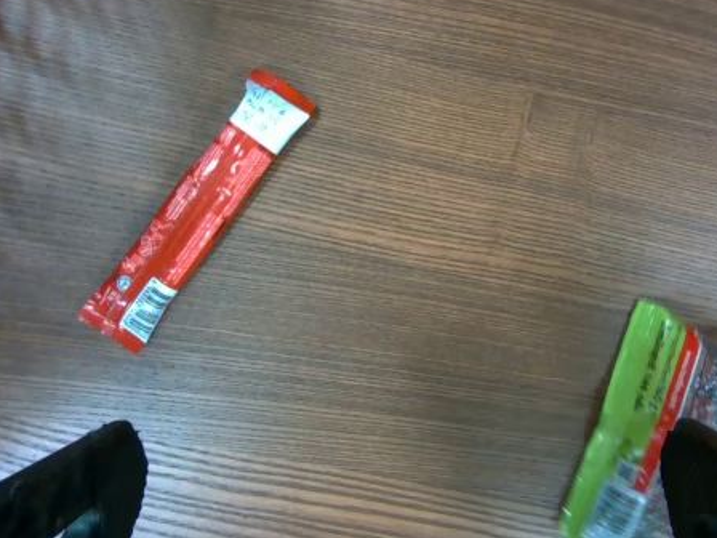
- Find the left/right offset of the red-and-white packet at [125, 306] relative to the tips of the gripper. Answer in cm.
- Just about 13.7 centimeters left.
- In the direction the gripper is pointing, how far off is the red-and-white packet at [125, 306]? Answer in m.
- 0.147 meters forward.
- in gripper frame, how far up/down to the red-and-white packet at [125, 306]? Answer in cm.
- It's 5.7 centimeters down in the gripper's frame.
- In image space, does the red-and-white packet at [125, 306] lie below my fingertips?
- No.
